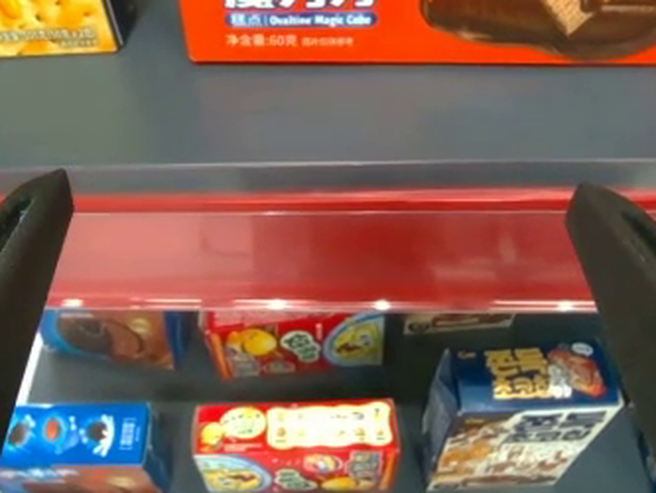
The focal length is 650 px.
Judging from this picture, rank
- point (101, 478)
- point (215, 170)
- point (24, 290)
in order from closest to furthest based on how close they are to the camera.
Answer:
point (24, 290)
point (215, 170)
point (101, 478)

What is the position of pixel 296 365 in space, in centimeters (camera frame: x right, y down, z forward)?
(-2.9, 10.4, 56.7)

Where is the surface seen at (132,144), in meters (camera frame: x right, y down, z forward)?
(-0.063, -0.033, 0.204)

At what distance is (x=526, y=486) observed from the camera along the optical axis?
0.529 meters

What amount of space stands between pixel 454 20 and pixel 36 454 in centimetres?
40.0

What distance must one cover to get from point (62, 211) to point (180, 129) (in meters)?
0.096

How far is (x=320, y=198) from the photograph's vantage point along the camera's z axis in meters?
0.201

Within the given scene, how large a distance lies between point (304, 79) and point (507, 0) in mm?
71

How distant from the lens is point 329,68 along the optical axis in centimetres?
23.3

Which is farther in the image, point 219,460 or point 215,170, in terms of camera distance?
point 219,460

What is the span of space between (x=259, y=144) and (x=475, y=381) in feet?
0.930

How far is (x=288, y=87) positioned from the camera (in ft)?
0.737

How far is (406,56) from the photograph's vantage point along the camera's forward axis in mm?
231

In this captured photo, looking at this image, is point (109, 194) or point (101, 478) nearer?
point (109, 194)

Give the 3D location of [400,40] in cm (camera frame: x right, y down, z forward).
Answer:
(2.5, -7.1, 22.7)

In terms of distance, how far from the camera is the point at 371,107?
0.723 ft

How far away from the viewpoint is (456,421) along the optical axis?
0.435m

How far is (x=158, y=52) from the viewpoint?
0.231 m

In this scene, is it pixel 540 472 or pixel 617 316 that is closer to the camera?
pixel 617 316

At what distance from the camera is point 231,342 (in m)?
0.540

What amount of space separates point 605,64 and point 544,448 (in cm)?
32.0

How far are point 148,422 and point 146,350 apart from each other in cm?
10.6

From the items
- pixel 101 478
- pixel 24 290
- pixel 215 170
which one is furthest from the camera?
pixel 101 478
